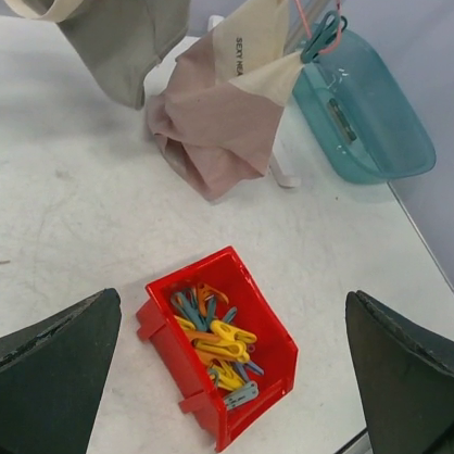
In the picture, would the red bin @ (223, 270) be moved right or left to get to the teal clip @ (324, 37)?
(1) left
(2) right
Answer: (2) right
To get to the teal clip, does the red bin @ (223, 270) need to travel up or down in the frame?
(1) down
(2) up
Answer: (2) up
